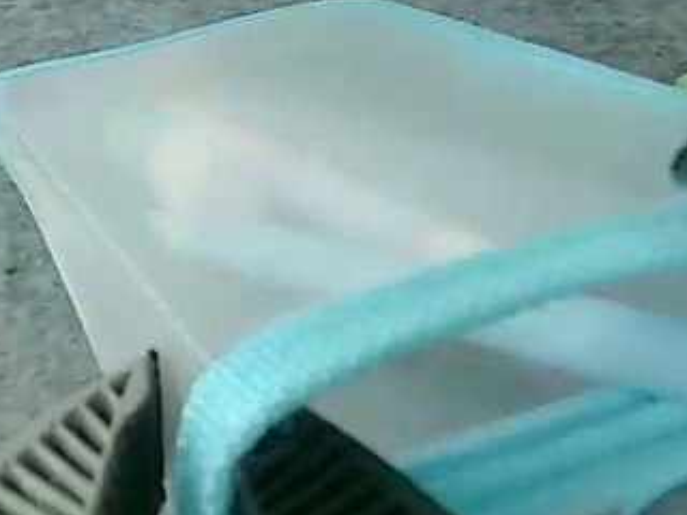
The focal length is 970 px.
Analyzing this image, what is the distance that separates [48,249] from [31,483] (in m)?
0.170

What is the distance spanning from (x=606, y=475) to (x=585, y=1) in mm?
229

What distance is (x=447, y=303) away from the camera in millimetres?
105

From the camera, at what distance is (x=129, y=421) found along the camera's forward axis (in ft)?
0.357

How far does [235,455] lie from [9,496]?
2.3 centimetres

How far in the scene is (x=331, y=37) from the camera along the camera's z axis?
280mm

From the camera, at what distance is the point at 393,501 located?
0.096 m

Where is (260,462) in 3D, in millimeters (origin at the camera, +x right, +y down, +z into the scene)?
(-9, 21, 102)

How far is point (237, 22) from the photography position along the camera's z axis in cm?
31.9

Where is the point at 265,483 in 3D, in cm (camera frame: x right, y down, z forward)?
(-0.8, 2.3, 10.0)

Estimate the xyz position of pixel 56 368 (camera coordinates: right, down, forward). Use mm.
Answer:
(-70, 27, 234)

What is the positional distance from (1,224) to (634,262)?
20.3 cm

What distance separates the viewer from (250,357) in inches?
4.00

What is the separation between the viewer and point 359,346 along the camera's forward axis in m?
0.102

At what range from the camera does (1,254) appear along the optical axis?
26.0 cm

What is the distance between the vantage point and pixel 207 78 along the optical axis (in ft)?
0.857
